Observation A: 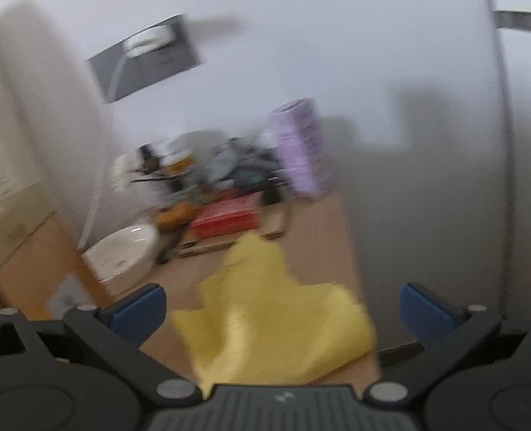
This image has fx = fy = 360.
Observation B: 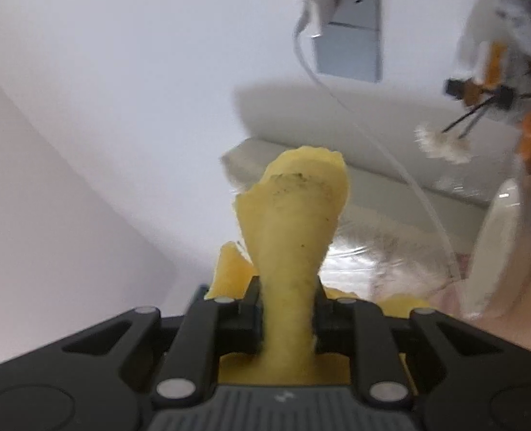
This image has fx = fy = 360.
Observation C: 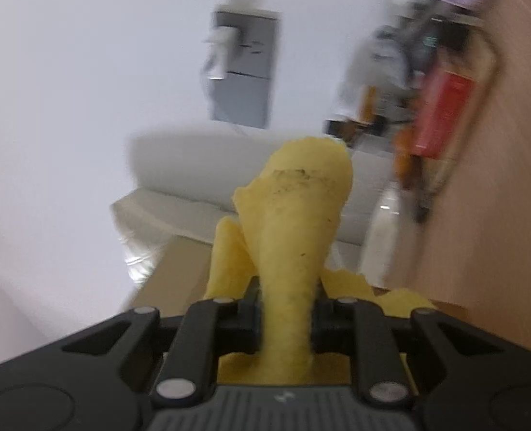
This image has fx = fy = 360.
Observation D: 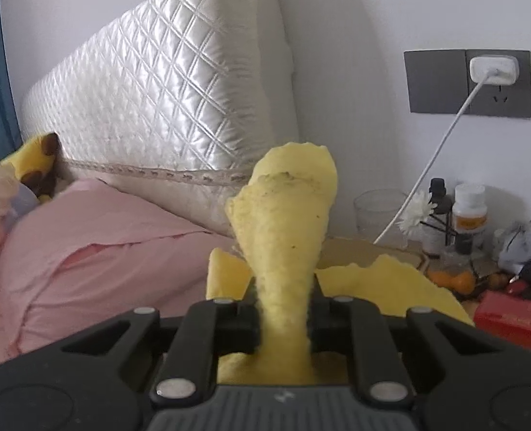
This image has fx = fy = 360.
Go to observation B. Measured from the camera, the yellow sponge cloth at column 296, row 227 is 11 cm away.
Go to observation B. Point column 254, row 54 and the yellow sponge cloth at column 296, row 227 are 43 cm apart.
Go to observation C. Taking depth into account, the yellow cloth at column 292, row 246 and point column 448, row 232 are 19 cm apart.
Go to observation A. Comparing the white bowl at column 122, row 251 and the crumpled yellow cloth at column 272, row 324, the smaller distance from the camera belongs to the crumpled yellow cloth.
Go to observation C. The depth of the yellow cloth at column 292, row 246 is 11 cm.
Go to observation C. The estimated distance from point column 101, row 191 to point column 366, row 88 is 57 cm.
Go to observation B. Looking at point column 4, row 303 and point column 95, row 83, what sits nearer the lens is point column 95, row 83.
